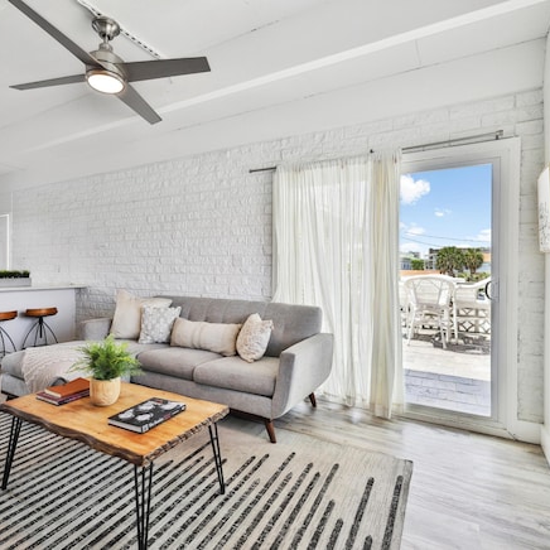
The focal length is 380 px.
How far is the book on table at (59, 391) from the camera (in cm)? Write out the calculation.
Endpoints: (37, 398), (89, 382)
Real size: about 30.6 cm
Apparent size = sqrt((89 - 37)^2 + (398 - 382)^2) = 54 px
Depth = focal length * real size / apparent size = 380 * 30.6 / 54 = 215.3 cm
